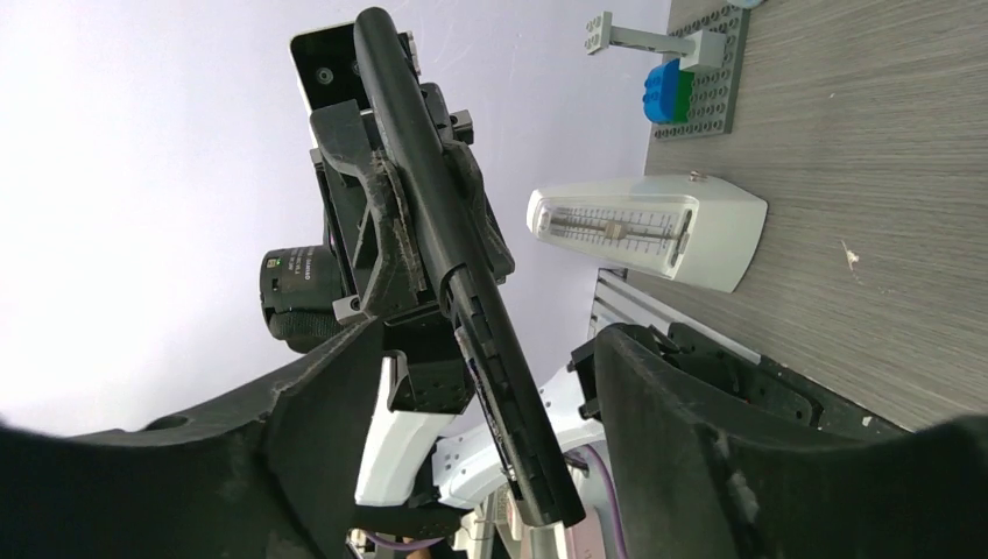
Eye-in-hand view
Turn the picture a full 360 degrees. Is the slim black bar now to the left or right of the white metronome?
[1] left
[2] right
[1] left
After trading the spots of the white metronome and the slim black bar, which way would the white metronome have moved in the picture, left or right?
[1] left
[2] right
[1] left
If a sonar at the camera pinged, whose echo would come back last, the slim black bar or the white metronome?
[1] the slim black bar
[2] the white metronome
[2] the white metronome
